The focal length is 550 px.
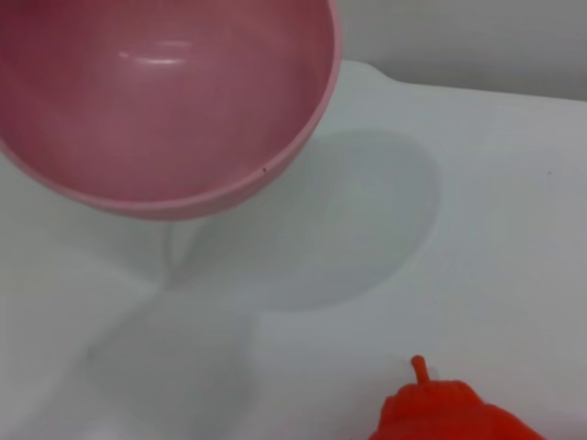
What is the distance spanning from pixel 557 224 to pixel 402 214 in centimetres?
8.6

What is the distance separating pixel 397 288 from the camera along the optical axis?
0.303 meters

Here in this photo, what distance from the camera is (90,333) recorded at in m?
0.326

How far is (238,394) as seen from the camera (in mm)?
277

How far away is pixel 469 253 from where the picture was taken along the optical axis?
31.0cm

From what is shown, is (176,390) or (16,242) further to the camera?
(16,242)

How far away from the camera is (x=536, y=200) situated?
32.9 cm

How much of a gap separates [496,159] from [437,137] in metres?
0.046

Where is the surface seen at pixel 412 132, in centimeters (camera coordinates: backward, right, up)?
(-40.0, 8.1, 6.4)

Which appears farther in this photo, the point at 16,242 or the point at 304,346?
the point at 16,242

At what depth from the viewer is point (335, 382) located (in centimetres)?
27.1

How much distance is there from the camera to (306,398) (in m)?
0.268

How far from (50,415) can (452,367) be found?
0.676ft

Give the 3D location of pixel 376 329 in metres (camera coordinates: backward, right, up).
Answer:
(-0.287, 0.040, -0.056)

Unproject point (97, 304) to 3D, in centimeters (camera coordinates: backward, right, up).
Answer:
(-34.2, -12.3, -5.1)

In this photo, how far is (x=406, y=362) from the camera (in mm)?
271

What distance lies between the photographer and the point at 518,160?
1.167 ft

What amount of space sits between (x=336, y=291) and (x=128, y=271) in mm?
138

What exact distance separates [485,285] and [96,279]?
0.777 ft

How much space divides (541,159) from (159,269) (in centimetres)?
25.1

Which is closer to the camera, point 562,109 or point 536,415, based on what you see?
point 536,415
